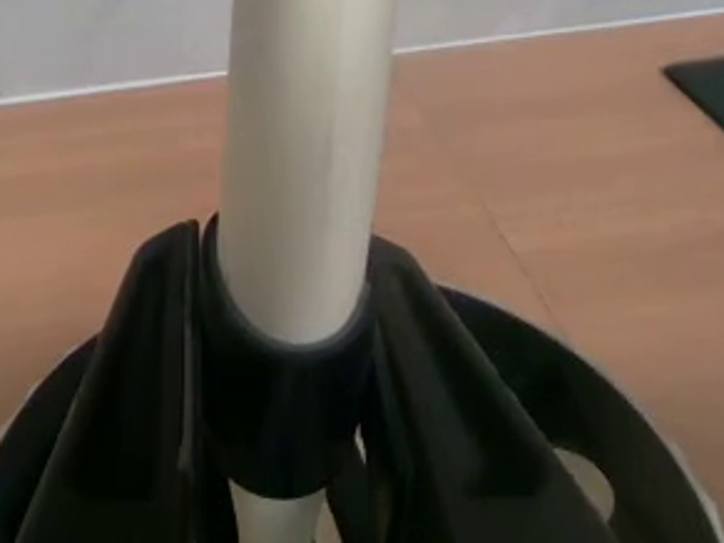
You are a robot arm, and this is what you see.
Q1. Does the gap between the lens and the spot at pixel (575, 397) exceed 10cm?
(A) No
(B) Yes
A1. B

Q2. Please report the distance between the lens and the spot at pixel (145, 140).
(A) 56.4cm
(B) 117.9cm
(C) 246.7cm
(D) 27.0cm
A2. A

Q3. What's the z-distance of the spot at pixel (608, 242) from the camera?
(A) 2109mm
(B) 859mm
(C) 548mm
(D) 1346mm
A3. C

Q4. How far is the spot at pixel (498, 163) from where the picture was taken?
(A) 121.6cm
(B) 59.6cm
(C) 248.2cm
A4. B

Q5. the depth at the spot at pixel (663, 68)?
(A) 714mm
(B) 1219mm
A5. A

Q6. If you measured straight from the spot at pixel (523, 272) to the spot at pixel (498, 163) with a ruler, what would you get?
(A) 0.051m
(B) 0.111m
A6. B

